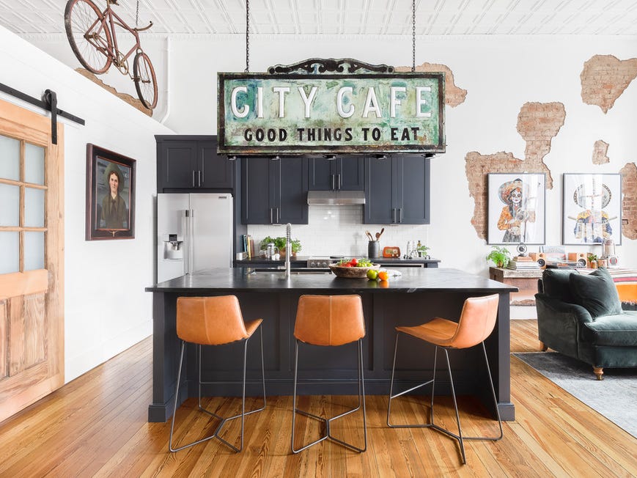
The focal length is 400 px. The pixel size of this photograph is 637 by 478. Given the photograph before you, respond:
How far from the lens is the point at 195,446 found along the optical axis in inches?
97.5

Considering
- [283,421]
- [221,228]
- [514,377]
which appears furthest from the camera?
[221,228]

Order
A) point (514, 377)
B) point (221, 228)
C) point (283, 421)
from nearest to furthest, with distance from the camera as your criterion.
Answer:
point (283, 421)
point (514, 377)
point (221, 228)

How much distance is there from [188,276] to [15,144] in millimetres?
1574

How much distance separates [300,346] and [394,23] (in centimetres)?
461

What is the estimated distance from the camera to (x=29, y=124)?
3.05 meters

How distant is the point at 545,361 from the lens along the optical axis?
13.2 ft

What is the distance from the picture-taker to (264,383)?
10.5 feet

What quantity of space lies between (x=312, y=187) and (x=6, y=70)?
3452mm

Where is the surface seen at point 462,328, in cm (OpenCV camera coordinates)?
(87, 54, 238)

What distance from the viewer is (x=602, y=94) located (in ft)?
18.9

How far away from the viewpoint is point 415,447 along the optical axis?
2.44 m

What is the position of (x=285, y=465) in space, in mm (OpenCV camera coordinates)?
(-187, 1285, 2260)

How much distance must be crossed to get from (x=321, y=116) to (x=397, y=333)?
1.69 metres

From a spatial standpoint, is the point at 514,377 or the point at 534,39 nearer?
the point at 514,377

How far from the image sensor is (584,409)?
293 cm

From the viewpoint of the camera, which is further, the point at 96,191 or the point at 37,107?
the point at 96,191

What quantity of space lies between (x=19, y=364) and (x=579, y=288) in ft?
15.6

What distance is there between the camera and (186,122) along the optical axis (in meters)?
5.88

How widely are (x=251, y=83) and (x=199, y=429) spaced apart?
2442 mm

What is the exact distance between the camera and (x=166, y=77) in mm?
5818

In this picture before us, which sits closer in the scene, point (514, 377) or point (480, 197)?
point (514, 377)

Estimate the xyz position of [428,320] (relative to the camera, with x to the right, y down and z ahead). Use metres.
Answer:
(0.89, 0.66, 3.20)
